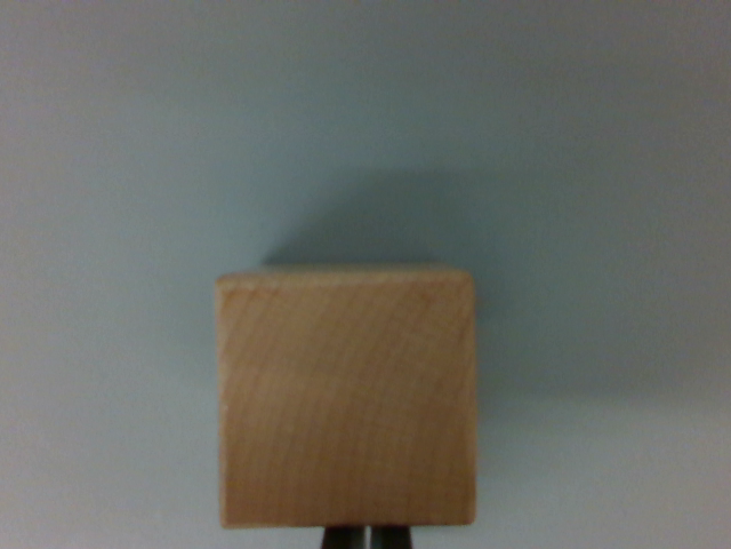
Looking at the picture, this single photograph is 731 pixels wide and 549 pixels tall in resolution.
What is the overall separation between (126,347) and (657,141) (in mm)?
125

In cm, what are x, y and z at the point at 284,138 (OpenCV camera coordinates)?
(-1.9, -3.1, 15.3)

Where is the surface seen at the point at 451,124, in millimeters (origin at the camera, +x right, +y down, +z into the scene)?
(18, -34, 153)

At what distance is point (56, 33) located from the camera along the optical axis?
0.150 metres

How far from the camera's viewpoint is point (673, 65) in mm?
152

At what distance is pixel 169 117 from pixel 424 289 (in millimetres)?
75

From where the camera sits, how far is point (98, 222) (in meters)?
0.154

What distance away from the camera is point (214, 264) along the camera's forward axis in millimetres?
155

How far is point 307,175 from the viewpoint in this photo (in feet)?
0.503

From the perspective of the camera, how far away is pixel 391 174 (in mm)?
154

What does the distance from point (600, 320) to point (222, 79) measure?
9.9cm

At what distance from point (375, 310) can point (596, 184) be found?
69 millimetres

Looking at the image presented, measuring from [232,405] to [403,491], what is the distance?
0.032m

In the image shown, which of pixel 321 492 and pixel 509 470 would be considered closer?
pixel 321 492

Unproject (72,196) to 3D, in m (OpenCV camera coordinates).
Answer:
(-0.065, -0.019, 0.153)

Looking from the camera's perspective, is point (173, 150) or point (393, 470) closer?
point (393, 470)

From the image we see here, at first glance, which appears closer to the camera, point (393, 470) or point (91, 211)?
point (393, 470)

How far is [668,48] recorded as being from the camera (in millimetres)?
151

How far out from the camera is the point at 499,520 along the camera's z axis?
0.530 feet

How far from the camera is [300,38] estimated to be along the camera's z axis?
151mm

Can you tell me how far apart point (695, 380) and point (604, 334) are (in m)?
0.023
